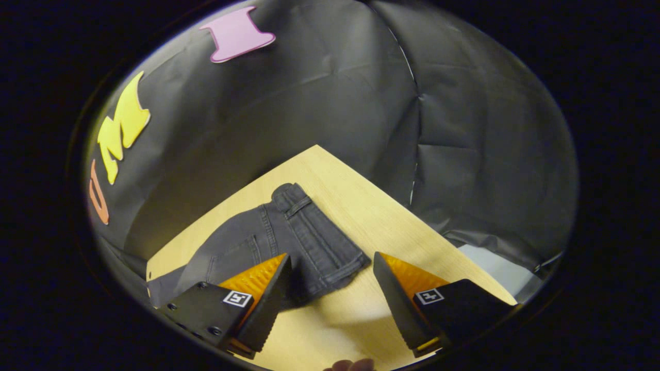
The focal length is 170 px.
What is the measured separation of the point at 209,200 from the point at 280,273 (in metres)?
0.398

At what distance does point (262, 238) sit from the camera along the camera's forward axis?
242mm

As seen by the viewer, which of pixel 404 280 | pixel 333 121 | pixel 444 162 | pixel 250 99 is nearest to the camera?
pixel 404 280

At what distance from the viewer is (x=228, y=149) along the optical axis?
33.6 centimetres

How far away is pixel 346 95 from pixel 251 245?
0.461 metres

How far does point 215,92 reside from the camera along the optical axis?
241 millimetres

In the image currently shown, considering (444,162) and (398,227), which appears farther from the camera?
(444,162)

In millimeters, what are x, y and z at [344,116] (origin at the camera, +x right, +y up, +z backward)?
(38, 234, -421)

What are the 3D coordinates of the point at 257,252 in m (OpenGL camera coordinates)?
(-0.116, -0.112, -0.224)

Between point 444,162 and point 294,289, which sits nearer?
point 294,289

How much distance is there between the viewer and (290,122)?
0.373 meters

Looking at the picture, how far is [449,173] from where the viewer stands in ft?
1.973

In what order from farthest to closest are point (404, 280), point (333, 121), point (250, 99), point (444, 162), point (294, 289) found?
1. point (444, 162)
2. point (333, 121)
3. point (250, 99)
4. point (294, 289)
5. point (404, 280)

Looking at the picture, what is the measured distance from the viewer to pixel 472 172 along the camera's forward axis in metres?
0.527

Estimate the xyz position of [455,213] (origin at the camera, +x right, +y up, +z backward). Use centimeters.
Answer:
(68.0, -14.6, -70.8)

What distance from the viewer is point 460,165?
21.44 inches

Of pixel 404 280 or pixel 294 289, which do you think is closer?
pixel 404 280

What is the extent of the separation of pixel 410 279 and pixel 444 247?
0.326ft

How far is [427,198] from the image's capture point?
0.750 m

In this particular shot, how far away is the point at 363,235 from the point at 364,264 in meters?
0.046

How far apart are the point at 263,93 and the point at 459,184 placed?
33.35 inches

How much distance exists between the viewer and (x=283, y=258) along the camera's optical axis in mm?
139

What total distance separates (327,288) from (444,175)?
0.725 m
